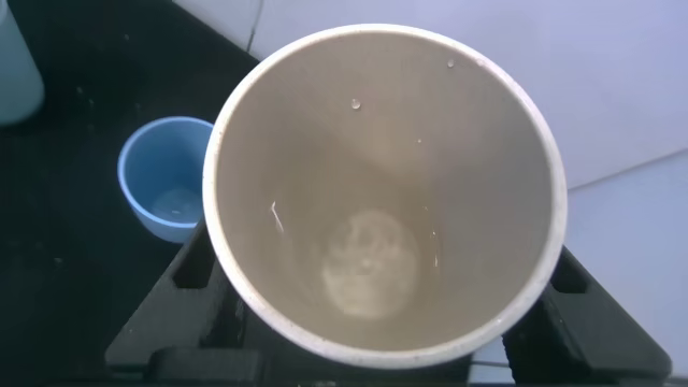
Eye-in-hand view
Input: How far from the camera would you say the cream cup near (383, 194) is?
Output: Around 13.5 cm.
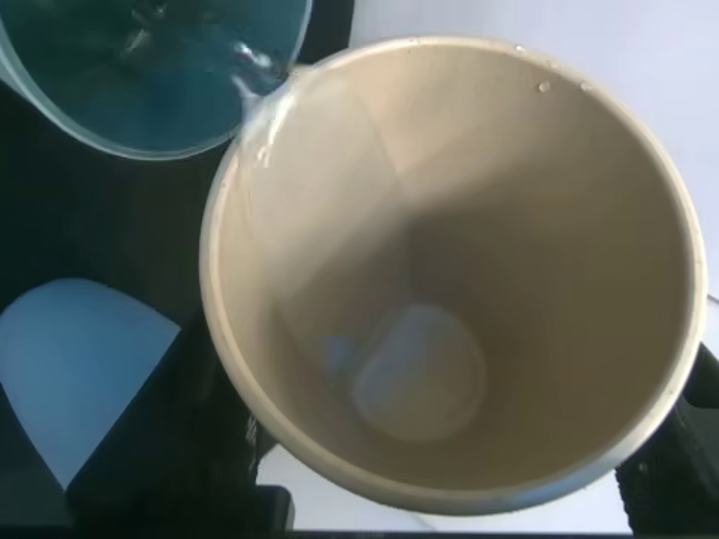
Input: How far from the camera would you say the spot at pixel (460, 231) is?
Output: Around 12.4 cm.
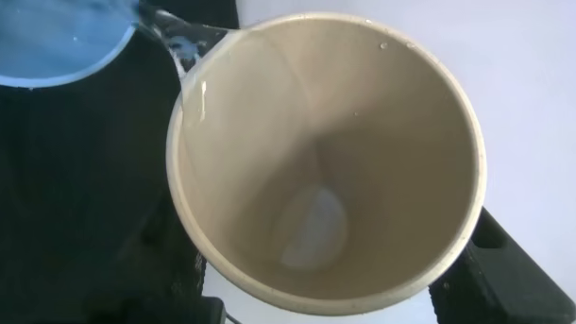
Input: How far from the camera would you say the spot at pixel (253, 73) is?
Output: Around 9.5 cm.
